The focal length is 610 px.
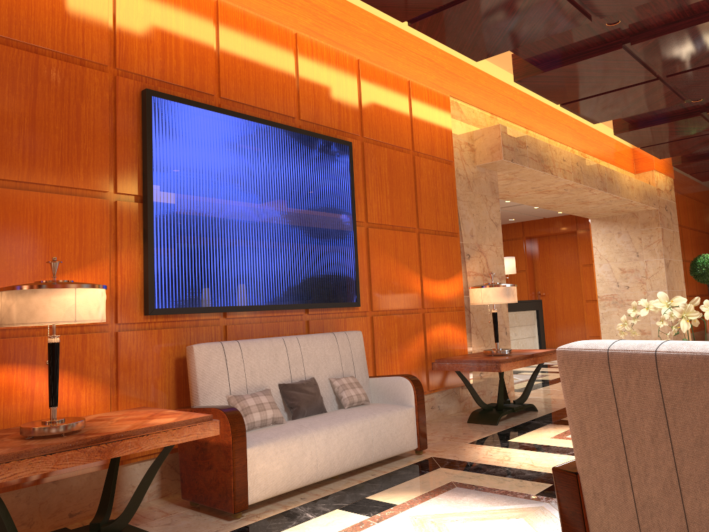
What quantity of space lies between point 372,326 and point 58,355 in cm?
306

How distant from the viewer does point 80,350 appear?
350 centimetres

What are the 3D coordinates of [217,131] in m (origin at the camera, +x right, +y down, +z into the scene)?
(-0.97, -0.78, 4.35)

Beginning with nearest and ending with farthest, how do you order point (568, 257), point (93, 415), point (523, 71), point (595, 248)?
point (93, 415)
point (523, 71)
point (595, 248)
point (568, 257)

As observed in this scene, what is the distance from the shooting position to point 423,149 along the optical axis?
21.0 ft

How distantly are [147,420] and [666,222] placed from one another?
11454 millimetres

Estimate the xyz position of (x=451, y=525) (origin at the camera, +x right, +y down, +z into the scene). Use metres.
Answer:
(0.48, 1.42, 3.08)

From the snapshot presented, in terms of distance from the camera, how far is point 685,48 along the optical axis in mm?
5512

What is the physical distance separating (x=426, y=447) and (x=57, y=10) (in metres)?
3.83

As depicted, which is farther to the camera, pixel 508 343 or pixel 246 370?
pixel 508 343

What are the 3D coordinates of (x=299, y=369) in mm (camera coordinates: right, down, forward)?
(-389, 904, 4331)

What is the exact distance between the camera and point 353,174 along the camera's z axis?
5.40 meters

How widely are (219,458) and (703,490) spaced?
253 cm

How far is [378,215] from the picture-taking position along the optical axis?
18.7ft

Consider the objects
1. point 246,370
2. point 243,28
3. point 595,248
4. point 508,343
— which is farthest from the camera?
point 595,248

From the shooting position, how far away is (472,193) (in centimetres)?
714

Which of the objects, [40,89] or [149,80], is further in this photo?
[149,80]

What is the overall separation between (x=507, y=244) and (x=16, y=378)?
43.1 ft

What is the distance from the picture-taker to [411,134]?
6296 mm

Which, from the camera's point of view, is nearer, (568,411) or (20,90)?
(568,411)

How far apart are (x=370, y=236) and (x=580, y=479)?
384 cm

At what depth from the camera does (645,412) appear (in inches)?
64.0

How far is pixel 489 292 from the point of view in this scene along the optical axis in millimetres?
5756
